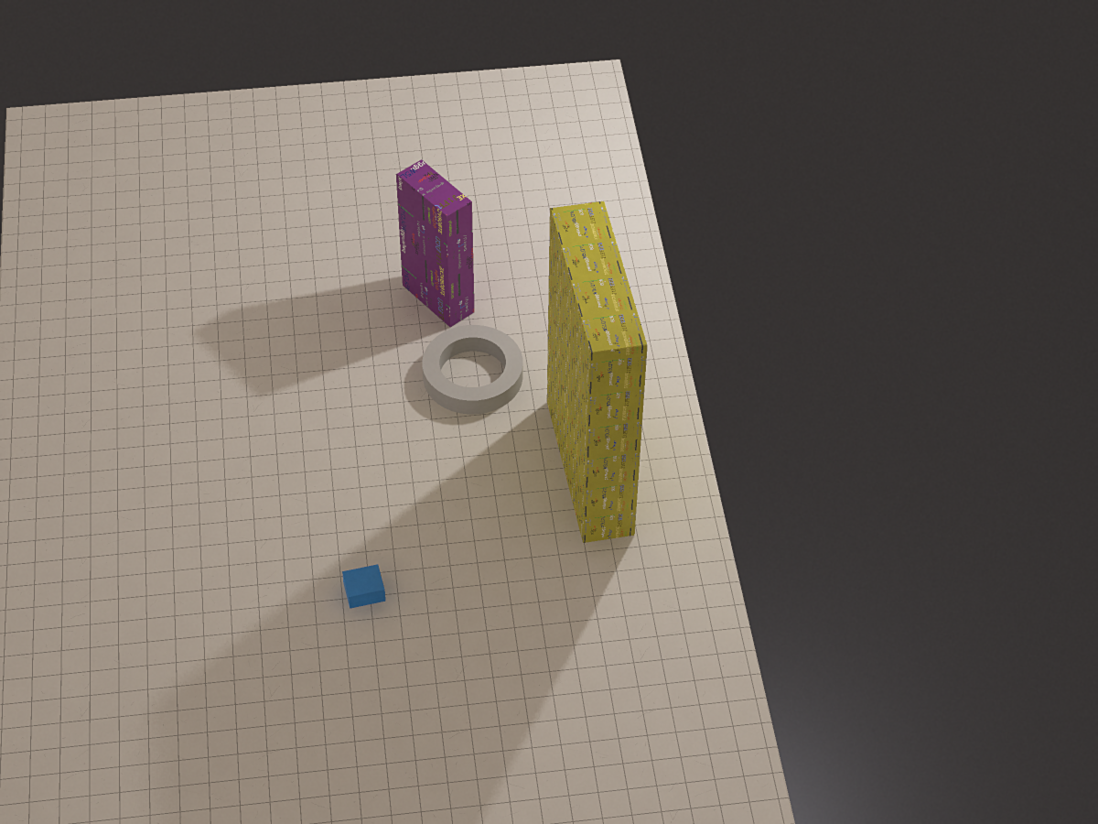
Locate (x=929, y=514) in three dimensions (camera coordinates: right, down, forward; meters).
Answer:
(0.553, 0.149, 3.189)

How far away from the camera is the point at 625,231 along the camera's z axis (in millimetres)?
2665

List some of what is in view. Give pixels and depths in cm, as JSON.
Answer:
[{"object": "box", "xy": [435, 243], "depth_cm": 247.4}, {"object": "block", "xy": [363, 586], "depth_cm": 229.5}]

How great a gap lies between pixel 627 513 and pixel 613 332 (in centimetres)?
26.9

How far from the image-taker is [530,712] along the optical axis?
222.3 cm

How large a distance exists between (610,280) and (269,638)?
51.7 centimetres

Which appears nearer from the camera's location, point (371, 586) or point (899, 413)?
point (371, 586)

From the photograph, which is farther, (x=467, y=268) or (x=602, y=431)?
(x=467, y=268)

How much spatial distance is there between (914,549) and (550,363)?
936 mm

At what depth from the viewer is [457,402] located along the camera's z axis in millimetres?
2463

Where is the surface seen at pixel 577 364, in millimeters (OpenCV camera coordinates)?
(29, -48, 2214)

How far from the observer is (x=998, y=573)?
122.91 inches

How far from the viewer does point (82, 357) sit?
8.283 ft

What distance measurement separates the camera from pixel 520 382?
2.49 m

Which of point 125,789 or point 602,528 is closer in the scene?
point 125,789

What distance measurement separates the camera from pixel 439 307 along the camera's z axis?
255.3 centimetres

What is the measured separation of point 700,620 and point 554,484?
0.771 feet

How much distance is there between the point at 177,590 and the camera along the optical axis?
231.6 cm
